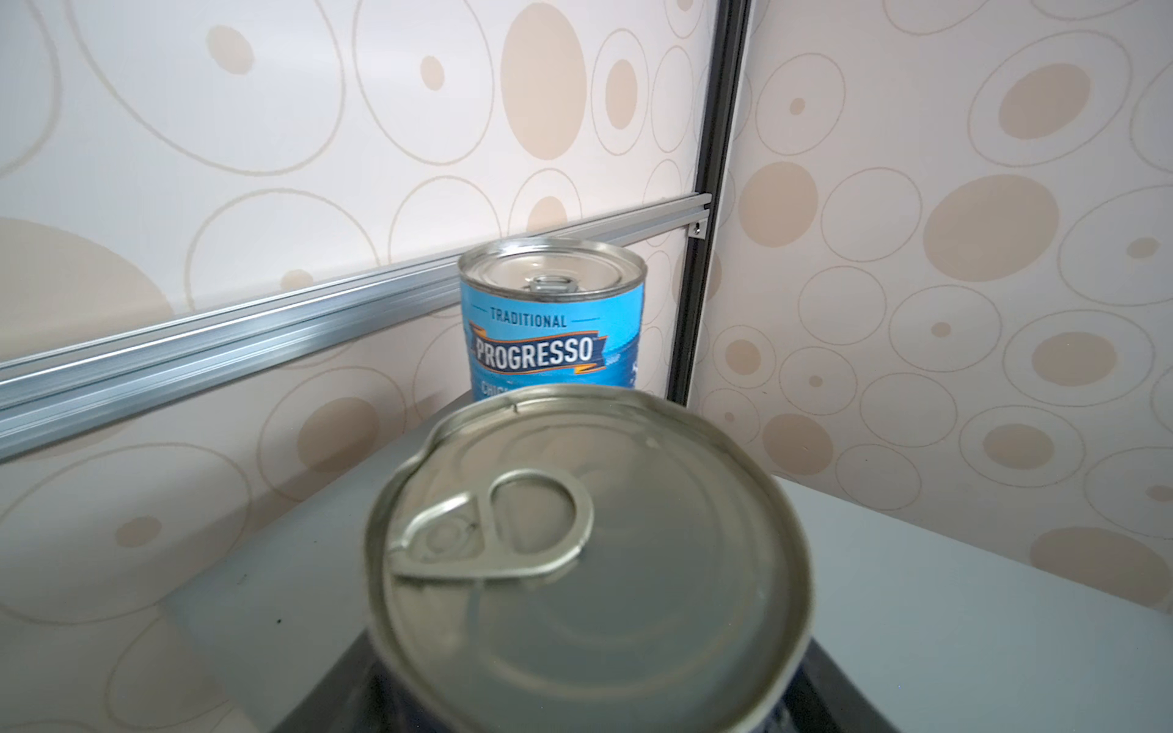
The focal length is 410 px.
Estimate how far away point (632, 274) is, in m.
0.172
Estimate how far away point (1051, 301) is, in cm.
43.8
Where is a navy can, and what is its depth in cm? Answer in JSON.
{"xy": [551, 296], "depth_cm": 15.0}
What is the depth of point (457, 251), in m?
0.323
